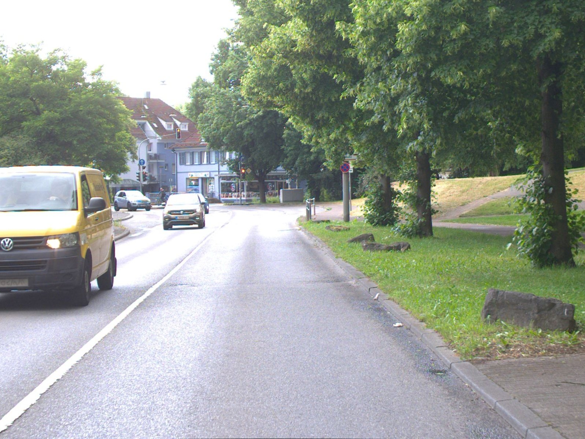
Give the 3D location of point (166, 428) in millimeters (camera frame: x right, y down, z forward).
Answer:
(-831, 1367, 8246)

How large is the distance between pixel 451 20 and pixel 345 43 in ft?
13.8

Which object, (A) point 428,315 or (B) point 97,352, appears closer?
(B) point 97,352

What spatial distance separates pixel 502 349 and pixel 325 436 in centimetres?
361

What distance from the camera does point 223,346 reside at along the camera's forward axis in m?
12.6

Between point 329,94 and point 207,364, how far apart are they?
1972 centimetres

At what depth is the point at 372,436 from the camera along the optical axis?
800 centimetres

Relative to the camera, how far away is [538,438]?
25.4ft

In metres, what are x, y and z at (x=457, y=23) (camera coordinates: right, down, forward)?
(2.11, -2.47, 16.00)

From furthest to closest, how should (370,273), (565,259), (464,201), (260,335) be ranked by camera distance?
(464,201) > (370,273) > (565,259) > (260,335)

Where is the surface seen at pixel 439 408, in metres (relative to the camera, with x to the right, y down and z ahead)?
(1.07, 1.36, 9.16)

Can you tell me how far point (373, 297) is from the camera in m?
18.1

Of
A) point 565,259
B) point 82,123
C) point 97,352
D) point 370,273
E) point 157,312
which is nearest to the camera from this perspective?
point 97,352

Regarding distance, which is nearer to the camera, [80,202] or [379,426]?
[379,426]

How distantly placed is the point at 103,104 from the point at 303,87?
779 inches

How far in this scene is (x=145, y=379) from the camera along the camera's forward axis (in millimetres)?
10319

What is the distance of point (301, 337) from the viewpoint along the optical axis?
523 inches

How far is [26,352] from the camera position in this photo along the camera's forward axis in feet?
40.0

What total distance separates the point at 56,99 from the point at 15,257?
111 ft

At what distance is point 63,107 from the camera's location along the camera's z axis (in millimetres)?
48966

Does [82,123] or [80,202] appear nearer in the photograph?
[80,202]

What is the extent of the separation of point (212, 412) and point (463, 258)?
16.0 meters

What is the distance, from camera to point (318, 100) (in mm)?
32228
